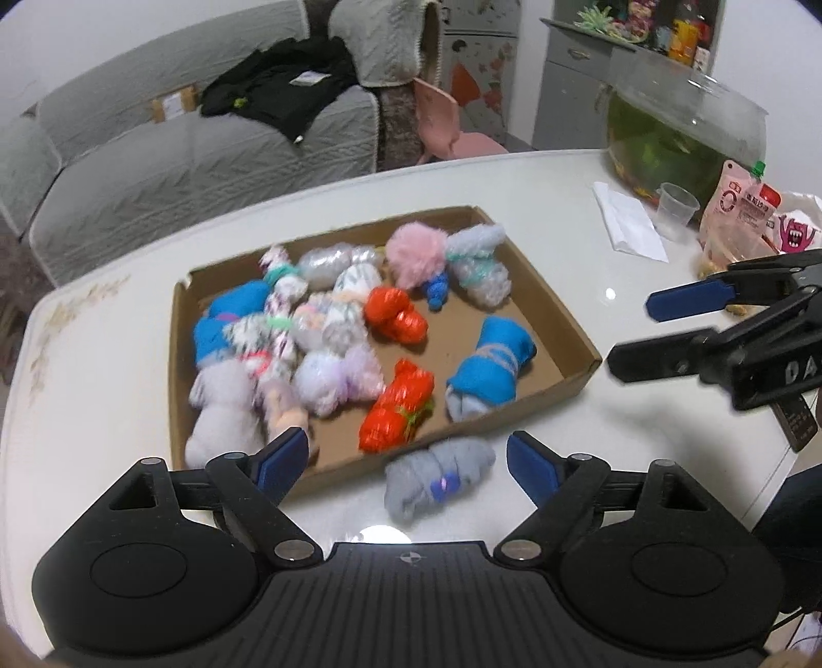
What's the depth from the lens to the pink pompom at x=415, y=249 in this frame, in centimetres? I'd estimate 32.8 centimetres.
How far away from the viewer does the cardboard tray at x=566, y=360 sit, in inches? Maybe 11.8 inches.
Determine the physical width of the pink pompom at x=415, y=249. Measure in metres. It's about 0.053 metres across.
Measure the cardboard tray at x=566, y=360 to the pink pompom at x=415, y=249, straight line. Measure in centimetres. Looks like 16.1 centimetres.
